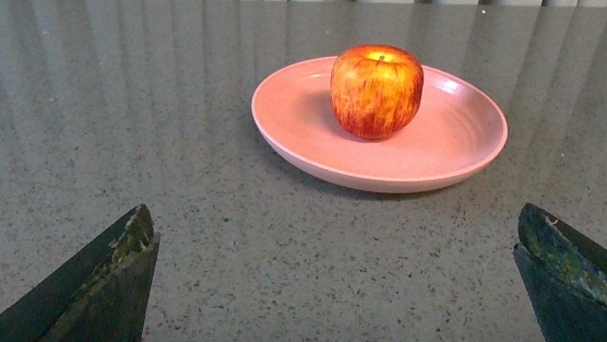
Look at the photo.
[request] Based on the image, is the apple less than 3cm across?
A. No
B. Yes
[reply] A
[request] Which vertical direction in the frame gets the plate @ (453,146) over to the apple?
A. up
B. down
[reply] A
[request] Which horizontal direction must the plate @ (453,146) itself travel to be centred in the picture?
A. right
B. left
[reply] B
